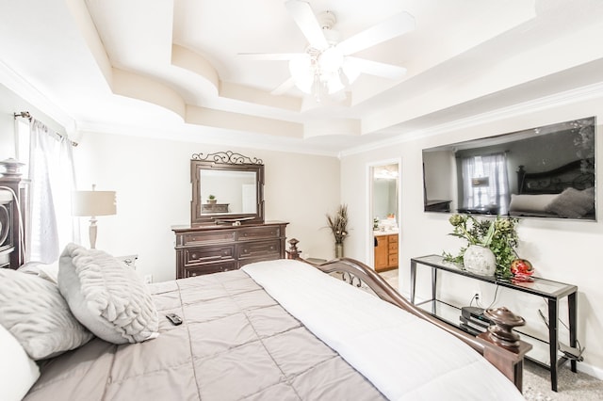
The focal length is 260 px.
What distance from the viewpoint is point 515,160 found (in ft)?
7.79

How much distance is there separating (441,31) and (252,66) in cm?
156

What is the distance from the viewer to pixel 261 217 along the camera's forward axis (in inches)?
155

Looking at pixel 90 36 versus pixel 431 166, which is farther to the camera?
pixel 431 166

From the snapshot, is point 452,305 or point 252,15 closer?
point 252,15

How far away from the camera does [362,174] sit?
4305mm

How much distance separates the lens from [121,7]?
4.74ft

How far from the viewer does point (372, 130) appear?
132 inches

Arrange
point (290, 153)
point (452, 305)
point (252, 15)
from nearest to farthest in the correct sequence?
point (252, 15) < point (452, 305) < point (290, 153)

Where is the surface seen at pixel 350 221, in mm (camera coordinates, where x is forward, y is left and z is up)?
(4555, -874, -375)

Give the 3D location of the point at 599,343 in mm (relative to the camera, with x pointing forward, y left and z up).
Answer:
(2010, -2325, -1113)

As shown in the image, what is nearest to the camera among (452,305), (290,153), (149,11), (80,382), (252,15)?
(80,382)

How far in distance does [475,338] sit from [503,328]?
15 cm

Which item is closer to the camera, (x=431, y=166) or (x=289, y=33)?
(x=289, y=33)

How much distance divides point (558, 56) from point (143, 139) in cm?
408

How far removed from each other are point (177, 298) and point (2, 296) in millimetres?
848

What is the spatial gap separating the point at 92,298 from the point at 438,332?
1.47 meters

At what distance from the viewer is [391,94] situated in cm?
268

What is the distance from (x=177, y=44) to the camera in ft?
6.81

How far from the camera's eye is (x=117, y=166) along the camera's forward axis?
3.16 metres

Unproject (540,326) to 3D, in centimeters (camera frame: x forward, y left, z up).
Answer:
(235, -217, -114)

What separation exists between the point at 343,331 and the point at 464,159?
8.19 ft

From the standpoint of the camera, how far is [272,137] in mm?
3652
